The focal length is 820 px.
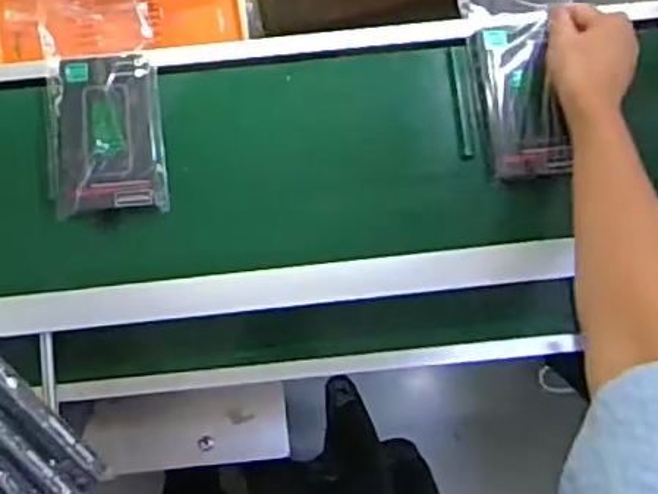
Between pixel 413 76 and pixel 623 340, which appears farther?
pixel 413 76

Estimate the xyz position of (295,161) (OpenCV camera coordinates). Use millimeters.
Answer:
(-32, -81, 778)

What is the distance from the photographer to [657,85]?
78.2cm

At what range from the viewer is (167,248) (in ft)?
2.612

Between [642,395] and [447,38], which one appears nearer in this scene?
[642,395]

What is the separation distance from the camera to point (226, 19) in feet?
2.562

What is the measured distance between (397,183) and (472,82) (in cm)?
11.3

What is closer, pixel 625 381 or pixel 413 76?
pixel 625 381

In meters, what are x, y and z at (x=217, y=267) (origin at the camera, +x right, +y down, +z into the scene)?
(-0.110, 0.020, 0.804)

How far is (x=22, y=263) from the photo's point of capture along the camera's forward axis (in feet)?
2.538

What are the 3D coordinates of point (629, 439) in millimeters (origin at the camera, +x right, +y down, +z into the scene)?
(145, 93, 419)

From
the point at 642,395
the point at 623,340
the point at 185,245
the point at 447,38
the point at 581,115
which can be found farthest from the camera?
the point at 185,245

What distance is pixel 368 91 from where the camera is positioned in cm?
74.0

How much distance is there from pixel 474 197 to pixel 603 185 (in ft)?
0.508

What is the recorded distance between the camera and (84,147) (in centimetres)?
67.3

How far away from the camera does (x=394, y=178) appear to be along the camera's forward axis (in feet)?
2.473

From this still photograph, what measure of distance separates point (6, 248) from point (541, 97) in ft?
1.671

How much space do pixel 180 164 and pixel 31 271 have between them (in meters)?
0.179

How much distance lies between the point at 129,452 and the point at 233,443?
0.116m

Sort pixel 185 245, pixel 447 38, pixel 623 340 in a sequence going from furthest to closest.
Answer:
1. pixel 185 245
2. pixel 447 38
3. pixel 623 340

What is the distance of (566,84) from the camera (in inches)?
25.17

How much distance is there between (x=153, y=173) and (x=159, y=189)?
15 mm

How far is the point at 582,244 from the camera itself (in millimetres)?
585
